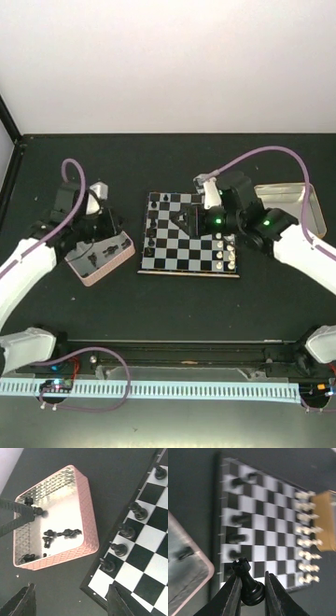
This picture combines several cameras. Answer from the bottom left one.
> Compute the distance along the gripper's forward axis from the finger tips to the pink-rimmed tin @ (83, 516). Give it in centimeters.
Estimated 22.9 cm.
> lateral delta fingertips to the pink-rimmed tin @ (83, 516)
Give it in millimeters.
For the pink-rimmed tin @ (83, 516): 23 mm to the right.
